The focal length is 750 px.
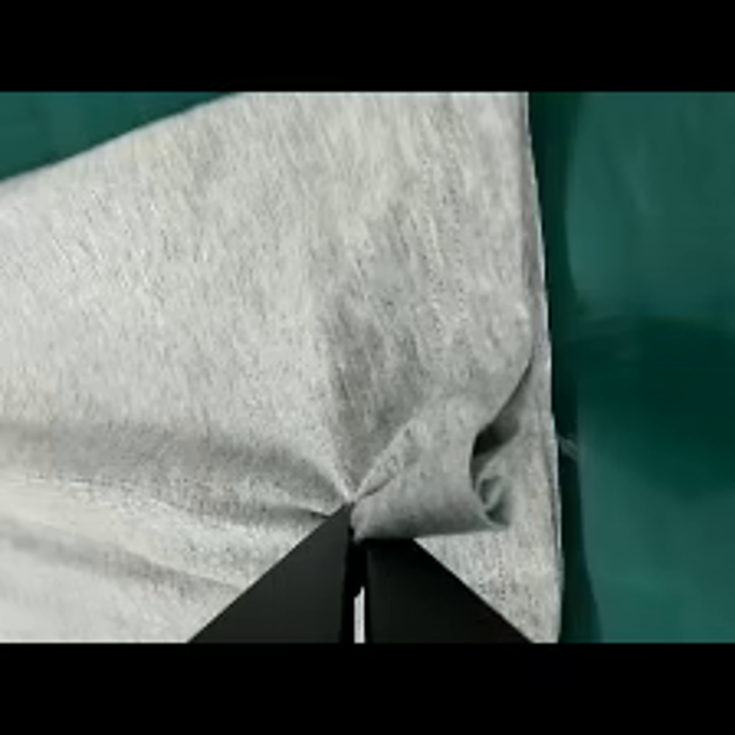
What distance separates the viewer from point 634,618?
0.188m

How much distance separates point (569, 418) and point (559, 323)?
0.074 ft

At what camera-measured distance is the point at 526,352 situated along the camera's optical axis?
0.570 ft

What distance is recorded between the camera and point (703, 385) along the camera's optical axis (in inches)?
6.54

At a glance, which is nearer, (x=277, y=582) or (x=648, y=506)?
(x=277, y=582)

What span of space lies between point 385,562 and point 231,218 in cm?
10.5

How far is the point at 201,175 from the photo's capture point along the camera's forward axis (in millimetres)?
199

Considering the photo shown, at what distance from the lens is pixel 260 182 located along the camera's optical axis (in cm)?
19.2

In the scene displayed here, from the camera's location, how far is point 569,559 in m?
0.186

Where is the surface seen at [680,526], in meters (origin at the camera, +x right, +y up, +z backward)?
(0.084, -0.028, -0.175)

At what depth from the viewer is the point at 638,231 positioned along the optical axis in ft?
0.533

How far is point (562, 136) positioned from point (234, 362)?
9.9 centimetres

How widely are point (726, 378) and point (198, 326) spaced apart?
13.2 centimetres

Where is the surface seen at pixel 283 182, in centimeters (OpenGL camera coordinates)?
(-0.9, 5.7, -18.9)

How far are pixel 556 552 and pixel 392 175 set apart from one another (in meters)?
0.098

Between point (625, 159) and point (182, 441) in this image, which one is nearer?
point (625, 159)

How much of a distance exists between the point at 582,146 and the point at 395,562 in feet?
0.320

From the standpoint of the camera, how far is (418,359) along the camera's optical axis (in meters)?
0.185

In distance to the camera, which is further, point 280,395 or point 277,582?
point 280,395

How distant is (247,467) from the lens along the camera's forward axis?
0.692 ft

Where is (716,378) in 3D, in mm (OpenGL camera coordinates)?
(87, 6, -166)
